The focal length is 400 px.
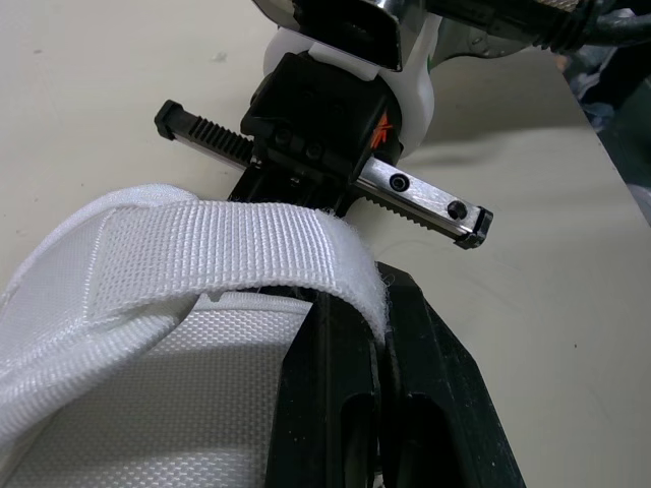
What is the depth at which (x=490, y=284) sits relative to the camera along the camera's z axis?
16.8 centimetres

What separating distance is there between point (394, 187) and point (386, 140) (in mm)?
18

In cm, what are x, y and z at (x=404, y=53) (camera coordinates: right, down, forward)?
(1.8, -4.6, 9.6)

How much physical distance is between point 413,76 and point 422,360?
0.309 feet

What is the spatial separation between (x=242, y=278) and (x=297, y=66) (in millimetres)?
83

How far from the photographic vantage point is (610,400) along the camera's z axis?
14.7 cm

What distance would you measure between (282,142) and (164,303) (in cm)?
6.5

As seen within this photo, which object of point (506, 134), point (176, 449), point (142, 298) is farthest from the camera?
point (506, 134)

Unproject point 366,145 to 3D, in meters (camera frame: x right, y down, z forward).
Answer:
(0.011, -0.028, 0.113)

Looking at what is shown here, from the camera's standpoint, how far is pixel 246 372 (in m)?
0.091

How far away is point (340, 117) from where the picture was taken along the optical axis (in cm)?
11.3

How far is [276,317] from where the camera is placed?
102 millimetres

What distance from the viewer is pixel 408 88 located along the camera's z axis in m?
0.125

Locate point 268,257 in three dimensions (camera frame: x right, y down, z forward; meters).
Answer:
(-0.009, 0.002, 0.059)

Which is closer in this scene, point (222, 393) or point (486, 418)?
point (486, 418)

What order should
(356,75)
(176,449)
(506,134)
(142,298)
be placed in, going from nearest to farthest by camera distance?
(142,298), (176,449), (356,75), (506,134)

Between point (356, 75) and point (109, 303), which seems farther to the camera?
point (356, 75)

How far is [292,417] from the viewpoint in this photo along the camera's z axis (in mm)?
57

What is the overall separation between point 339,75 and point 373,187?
3.4cm

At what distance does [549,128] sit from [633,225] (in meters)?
0.066

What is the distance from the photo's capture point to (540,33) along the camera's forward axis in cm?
11.3

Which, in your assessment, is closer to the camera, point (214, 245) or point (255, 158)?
point (214, 245)

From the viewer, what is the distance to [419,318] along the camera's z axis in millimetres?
69
